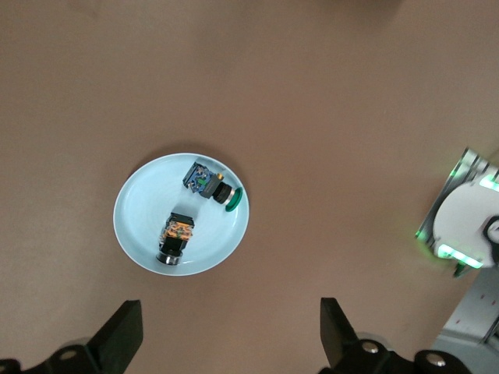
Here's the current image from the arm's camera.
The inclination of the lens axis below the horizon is 65°.
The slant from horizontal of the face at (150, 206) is 3°.
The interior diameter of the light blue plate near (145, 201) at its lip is 7.0in.
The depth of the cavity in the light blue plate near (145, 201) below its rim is 0.6in.
